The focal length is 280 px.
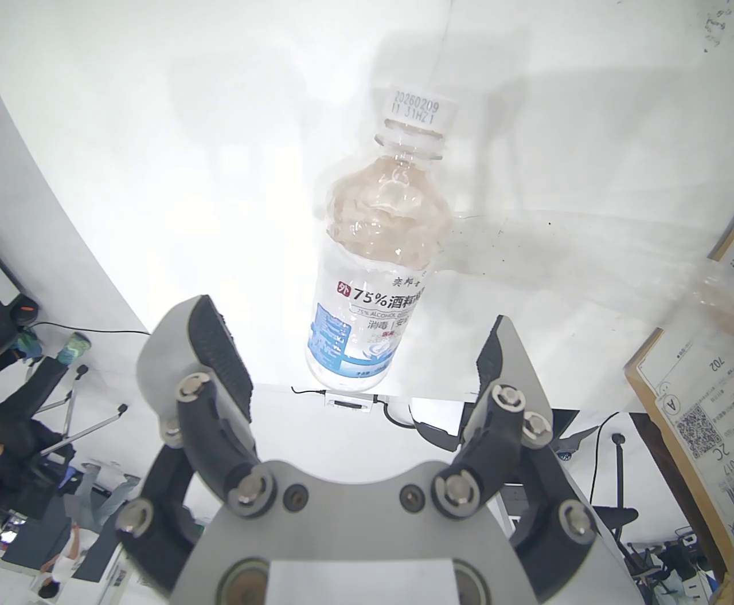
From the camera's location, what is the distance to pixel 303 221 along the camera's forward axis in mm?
183

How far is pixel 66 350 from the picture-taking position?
139.2cm

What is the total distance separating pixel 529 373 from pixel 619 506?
76.58 inches

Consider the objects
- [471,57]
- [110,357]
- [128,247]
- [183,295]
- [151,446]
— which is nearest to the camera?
[471,57]

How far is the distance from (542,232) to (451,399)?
0.201m

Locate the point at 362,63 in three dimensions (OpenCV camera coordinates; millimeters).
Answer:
(2, -115, 125)

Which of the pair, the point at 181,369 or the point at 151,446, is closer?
the point at 181,369

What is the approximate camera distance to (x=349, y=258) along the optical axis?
0.132 metres

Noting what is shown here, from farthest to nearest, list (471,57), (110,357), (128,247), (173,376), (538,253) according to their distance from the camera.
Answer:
(110,357), (128,247), (538,253), (471,57), (173,376)

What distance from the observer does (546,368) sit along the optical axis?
0.815ft

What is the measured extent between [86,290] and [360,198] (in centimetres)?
164.7

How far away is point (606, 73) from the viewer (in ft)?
0.368

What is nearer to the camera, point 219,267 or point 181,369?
point 181,369

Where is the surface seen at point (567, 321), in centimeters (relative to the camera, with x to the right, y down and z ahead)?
(16.6, 1.3, 21.0)

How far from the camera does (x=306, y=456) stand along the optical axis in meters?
1.980

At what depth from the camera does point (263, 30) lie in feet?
0.395

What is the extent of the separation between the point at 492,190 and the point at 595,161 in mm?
53

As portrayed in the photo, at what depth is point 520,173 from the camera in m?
0.147

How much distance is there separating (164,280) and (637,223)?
13.79 inches

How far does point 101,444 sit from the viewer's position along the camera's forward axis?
2478 mm

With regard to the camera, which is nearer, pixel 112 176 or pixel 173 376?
pixel 173 376

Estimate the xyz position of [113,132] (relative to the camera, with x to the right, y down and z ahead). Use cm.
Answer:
(-15.1, -10.7, 15.8)

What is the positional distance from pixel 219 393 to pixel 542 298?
216 millimetres
